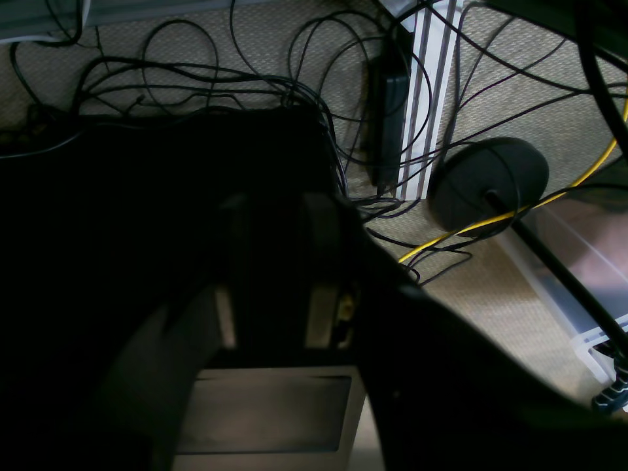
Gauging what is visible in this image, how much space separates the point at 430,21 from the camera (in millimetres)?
521

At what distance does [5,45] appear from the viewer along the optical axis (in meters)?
0.503

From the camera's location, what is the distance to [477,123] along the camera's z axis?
671mm

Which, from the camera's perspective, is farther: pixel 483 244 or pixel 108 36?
pixel 483 244

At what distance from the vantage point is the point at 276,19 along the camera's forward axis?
1.719 feet

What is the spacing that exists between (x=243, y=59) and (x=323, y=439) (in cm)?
52.9

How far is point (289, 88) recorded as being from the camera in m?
0.586

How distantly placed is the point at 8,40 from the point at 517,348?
1286 mm

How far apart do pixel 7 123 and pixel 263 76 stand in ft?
1.504

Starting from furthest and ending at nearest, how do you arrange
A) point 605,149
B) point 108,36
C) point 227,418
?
point 605,149
point 108,36
point 227,418

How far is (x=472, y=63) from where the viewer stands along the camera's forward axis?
0.602 m

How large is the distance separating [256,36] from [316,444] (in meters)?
0.543

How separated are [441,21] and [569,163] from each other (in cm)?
40.9

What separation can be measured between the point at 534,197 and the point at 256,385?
0.707 meters

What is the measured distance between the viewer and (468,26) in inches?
22.36

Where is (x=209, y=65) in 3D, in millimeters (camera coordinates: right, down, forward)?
(-166, -269, 553)

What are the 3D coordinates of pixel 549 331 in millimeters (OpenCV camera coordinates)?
(613, 252, 978)

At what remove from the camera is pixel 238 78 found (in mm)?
570

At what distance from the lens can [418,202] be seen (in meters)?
0.735

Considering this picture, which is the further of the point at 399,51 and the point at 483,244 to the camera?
the point at 483,244

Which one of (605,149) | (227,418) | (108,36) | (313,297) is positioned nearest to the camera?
(313,297)

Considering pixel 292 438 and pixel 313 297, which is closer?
pixel 313 297

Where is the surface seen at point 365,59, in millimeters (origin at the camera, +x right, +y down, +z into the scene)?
(78, -274, 565)
